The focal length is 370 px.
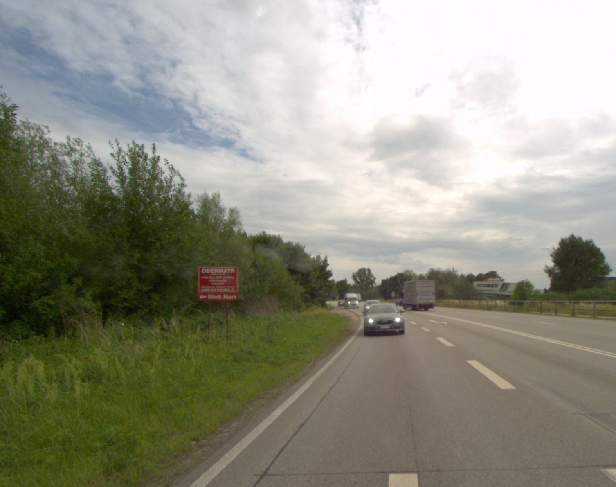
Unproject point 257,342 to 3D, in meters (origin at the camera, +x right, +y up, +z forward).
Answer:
(-1.59, -3.34, 12.93)

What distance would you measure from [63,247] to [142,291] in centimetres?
284

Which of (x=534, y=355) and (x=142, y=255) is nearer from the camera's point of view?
(x=534, y=355)

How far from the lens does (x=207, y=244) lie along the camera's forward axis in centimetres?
1857

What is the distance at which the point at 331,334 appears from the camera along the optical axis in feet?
55.9

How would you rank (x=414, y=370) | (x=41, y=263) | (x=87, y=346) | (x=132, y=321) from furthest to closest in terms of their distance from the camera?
(x=132, y=321), (x=41, y=263), (x=87, y=346), (x=414, y=370)

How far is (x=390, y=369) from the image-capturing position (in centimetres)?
842

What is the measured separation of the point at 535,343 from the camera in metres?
10.9

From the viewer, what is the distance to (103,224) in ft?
48.9

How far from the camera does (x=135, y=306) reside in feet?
49.1

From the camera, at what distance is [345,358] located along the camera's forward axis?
10639 millimetres

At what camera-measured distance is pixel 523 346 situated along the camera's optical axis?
1050 cm

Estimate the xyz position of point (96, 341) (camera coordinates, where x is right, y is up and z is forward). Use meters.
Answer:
(-5.01, -2.52, 10.42)

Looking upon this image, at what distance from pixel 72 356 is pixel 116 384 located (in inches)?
94.9

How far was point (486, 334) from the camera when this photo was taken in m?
14.5

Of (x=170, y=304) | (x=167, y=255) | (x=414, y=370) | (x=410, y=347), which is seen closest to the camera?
(x=414, y=370)

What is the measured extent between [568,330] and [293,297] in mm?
25401

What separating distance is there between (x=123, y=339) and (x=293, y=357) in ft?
14.3

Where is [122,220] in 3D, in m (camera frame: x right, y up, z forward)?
(-6.29, 0.64, 15.65)

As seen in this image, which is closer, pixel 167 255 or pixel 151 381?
pixel 151 381

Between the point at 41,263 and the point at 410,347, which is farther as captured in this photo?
the point at 41,263

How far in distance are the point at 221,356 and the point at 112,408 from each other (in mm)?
4421

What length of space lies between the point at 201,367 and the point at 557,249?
69.6 metres
